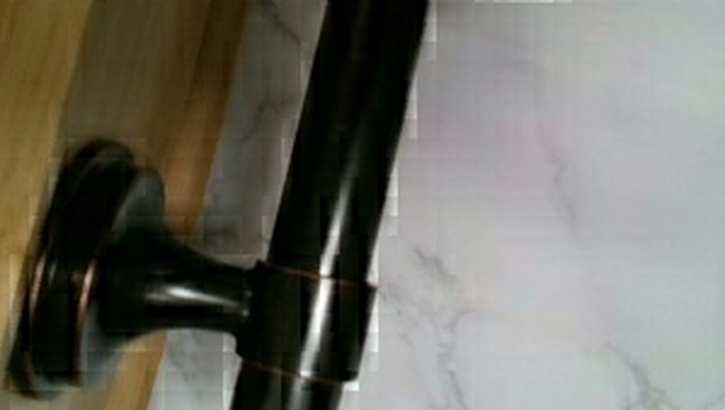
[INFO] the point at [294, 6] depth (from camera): 24.0 cm.
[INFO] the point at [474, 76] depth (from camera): 24.2 cm.
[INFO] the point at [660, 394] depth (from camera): 23.8 cm.
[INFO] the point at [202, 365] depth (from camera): 23.2 cm.
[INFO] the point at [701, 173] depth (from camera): 24.2 cm.
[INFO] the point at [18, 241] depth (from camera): 10.7 cm.
